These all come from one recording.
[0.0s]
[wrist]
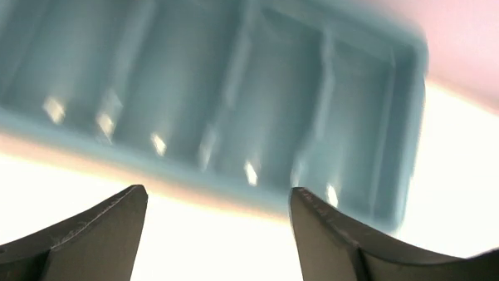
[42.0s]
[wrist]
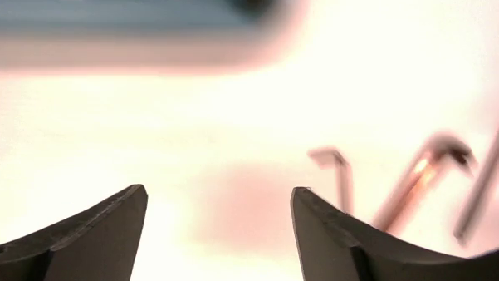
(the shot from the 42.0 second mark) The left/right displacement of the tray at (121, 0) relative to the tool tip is 3.0 in to the left.
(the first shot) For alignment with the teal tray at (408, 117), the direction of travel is right.
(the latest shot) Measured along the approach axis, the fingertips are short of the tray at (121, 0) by 6.3 in.
